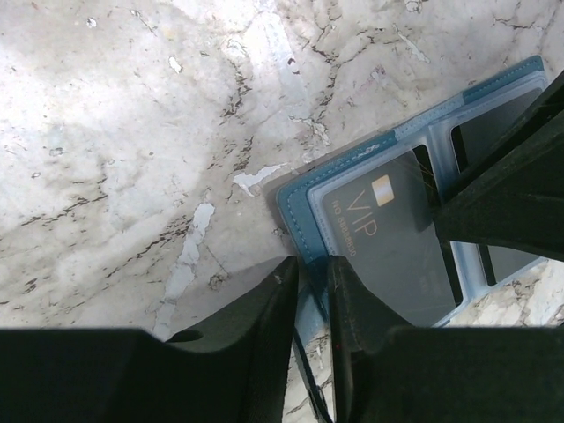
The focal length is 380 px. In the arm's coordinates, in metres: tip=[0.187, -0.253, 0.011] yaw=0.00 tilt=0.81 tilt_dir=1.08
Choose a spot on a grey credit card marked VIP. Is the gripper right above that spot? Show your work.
Grey credit card marked VIP: pixel (384, 237)
Spot straight below the gripper: (311, 263)
Gap right in the picture ≈ 0.033 m
Gap up in the picture ≈ 0.007 m
Picture right, in the arm's axes = (cos(yaw), sin(yaw)) = (cos(0.00), sin(0.00)) = (1.000, 0.000)
Picture up, in the arm's axes = (-sin(yaw), cos(yaw)) = (0.000, 1.000)
Move = gap right × picture right + gap up × picture up = 0.033 × (1.000, 0.000) + 0.007 × (0.000, 1.000) = (0.033, 0.007) m
Target = tip + move = (0.187, -0.253) + (0.033, 0.007) = (0.220, -0.246) m
Length of the move = √(0.033² + 0.007²) = 0.034 m
Lined up (within 0.02 m)? 0.034 ≥ 0.02, so no
